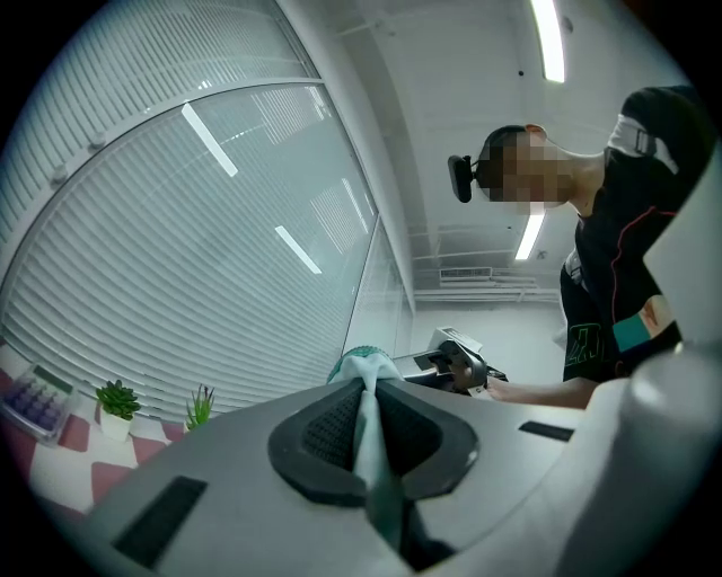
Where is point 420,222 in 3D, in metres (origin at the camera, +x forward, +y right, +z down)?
(2.396, 0.872, -1.040)

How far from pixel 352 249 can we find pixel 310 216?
1.188 feet

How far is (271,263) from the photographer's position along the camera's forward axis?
50.5 cm

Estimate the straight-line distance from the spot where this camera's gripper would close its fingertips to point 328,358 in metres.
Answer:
0.707

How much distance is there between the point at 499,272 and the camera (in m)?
2.489

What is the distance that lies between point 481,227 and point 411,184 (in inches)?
48.52

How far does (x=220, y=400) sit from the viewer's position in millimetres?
319

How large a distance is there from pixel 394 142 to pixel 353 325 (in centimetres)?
206.5

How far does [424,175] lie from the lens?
180.6 centimetres

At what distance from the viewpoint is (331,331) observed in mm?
774

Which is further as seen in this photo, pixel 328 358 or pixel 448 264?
pixel 448 264

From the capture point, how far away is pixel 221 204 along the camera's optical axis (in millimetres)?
344

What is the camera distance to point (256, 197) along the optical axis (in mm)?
439

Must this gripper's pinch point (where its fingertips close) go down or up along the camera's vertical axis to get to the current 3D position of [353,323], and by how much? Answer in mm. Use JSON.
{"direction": "down", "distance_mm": 131}

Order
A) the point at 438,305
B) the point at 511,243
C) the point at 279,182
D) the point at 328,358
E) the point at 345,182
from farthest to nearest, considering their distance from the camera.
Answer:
the point at 438,305
the point at 511,243
the point at 345,182
the point at 328,358
the point at 279,182

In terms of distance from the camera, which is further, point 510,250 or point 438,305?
point 438,305

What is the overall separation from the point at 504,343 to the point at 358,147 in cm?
330.1

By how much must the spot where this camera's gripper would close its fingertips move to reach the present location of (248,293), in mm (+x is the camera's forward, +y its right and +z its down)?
(323, -331, -47)

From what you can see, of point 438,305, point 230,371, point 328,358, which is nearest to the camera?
point 230,371

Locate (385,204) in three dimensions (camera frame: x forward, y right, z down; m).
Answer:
(1.500, 0.216, -0.822)

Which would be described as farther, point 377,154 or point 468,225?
point 468,225

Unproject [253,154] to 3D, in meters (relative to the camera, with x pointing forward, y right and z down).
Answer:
(0.400, -0.346, -0.435)

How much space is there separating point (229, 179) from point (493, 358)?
11.111 feet

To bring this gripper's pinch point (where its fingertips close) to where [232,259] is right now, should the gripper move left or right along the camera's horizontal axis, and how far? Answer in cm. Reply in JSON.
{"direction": "left", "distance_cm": 35.4}

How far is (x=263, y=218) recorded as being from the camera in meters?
0.470

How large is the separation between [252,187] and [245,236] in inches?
6.25

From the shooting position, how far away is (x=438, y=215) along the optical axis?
7.257 ft
